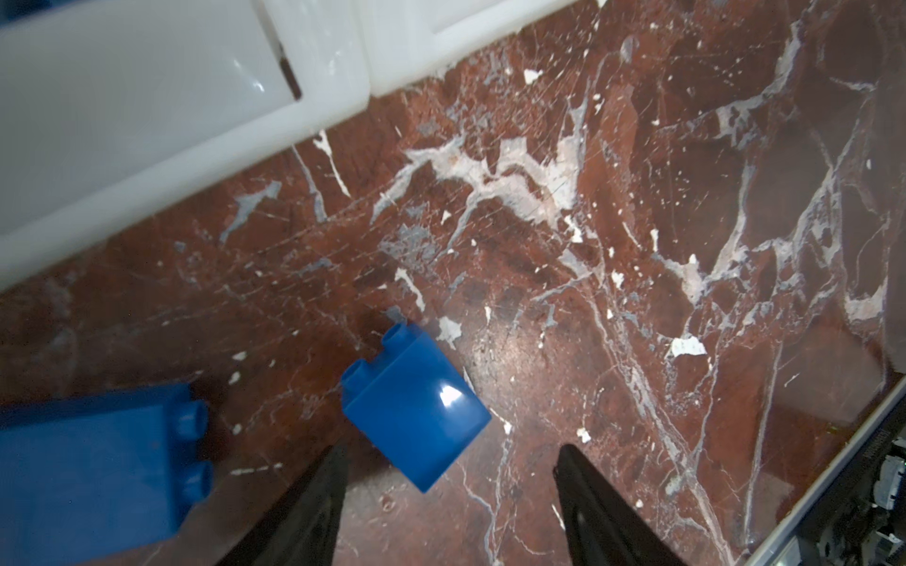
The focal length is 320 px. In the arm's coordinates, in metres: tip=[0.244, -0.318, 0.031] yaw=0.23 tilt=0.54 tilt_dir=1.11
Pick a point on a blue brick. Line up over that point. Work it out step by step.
Blue brick: pixel (416, 407)
Spot straight below the gripper: (440, 451)
Offset right in the image ~ -0.008 m
Offset up in the image ~ 0.014 m
Image right, in the arm's axes = (cos(yaw), sin(yaw)) = (cos(0.23), sin(0.23)) = (0.974, 0.228)
Image up, in the arm's axes = (-sin(yaw), cos(yaw)) = (-0.228, 0.974)
Move = offset right * image right + offset up * image up = -0.008 * (0.974, 0.228) + 0.014 * (-0.228, 0.974) = (-0.011, 0.012) m
Target = tip + move = (0.244, -0.318) + (-0.011, 0.012) = (0.233, -0.306) m
Length of the move = sqrt((-0.011)**2 + 0.012**2) = 0.016 m
Already lined up (within 0.02 m)? 0.016 < 0.02, so yes
